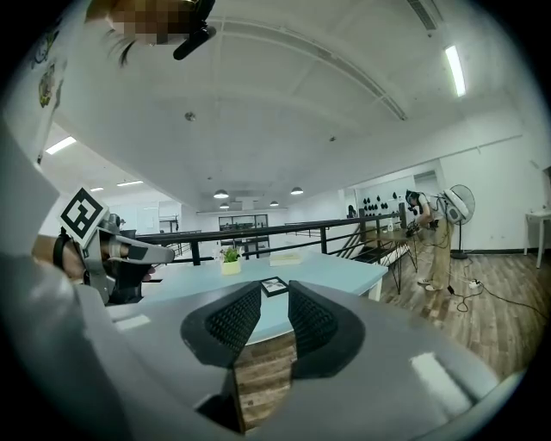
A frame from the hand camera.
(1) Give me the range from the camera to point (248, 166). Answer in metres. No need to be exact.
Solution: 4.24 m.
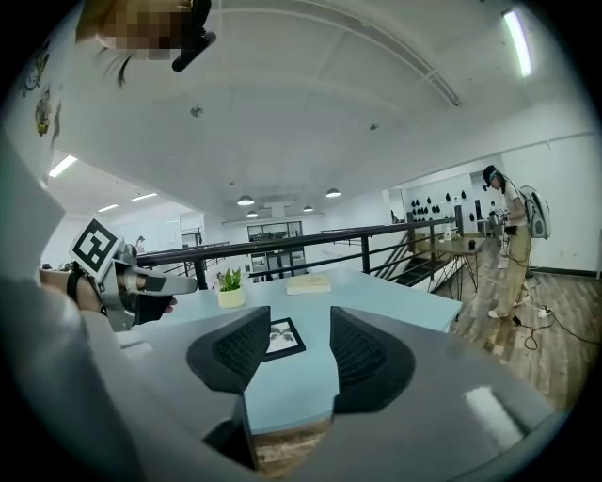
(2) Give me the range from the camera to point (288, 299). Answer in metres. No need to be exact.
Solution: 0.61 m.
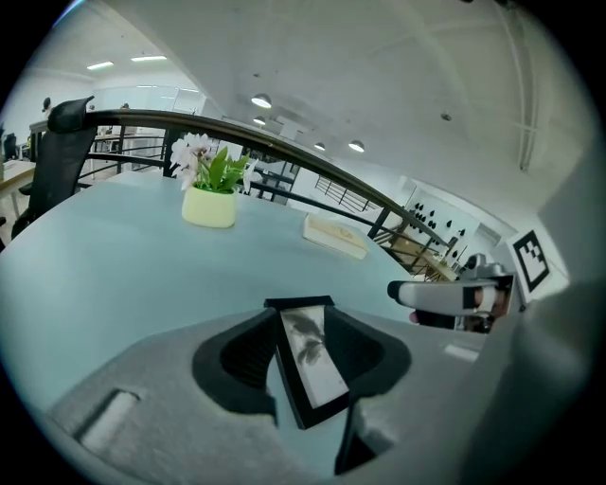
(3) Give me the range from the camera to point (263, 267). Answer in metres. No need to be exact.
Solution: 0.25 m.
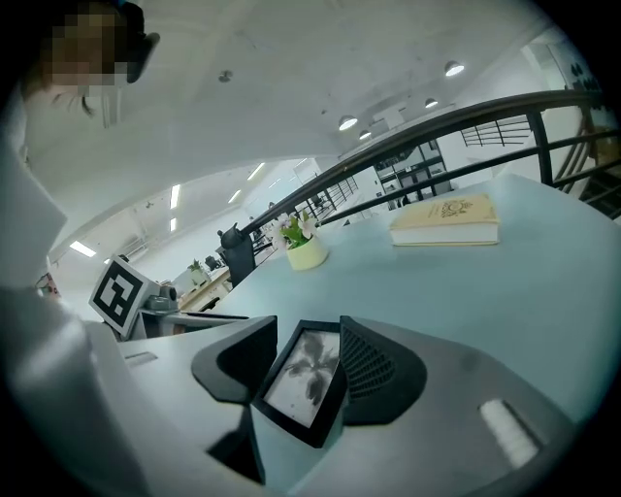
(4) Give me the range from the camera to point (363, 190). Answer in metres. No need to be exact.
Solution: 5.78 m.
